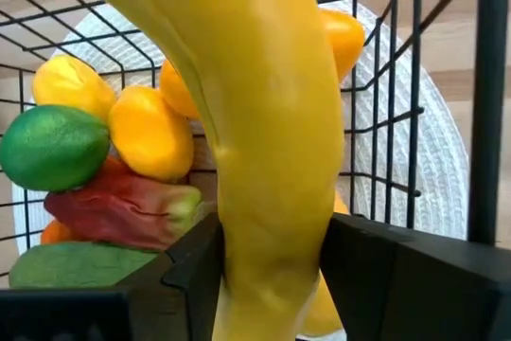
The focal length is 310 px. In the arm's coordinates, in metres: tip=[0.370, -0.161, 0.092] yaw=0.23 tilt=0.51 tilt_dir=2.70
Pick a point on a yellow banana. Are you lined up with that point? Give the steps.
Yellow banana: pixel (246, 47)
Spot straight below the gripper: (268, 223)
Offset right in the picture ≈ 0.006 m (as if seen from straight overhead; perspective puts the point's pixel left of the landing spot)
Offset up in the picture ≈ 0.049 m
Picture right, in the arm's axes = (cos(yaw), sin(yaw)) = (cos(0.23), sin(0.23)) = (0.974, 0.228)
Picture up, in the arm's axes = (-sin(yaw), cos(yaw)) = (-0.228, 0.974)
Move = offset right × picture right + offset up × picture up = 0.006 × (0.974, 0.228) + 0.049 × (-0.228, 0.974) = (-0.005, 0.049) m
Goal = tip + move = (0.370, -0.161) + (-0.005, 0.049) = (0.365, -0.112) m
Distance to move = √((-0.005)² + 0.049²) = 0.049 m
Lined up (within 0.02 m)? 0.049 ≥ 0.02, so no
